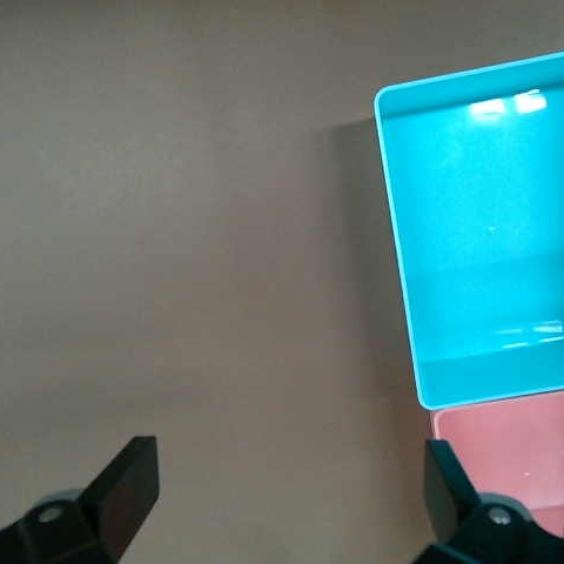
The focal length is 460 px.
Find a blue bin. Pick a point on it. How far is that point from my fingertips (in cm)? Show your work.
Where the fingertips would meet: pixel (296, 449), depth ≈ 16.4 cm
Blue bin: pixel (517, 161), depth ≈ 51.5 cm
Ahead = object depth - fingertip depth = 51.5 - 16.4 = 35.1 cm
Right of the fingertips ≈ 22.9 cm
Down from the fingertips ≈ -19.9 cm
Straight-line distance = √(ahead² + right² + down²) = √(35.1² + 22.9² + (-19.9)²) = 46.4 cm
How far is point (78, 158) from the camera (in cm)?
52.5
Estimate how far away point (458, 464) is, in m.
0.127
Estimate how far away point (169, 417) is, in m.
0.590
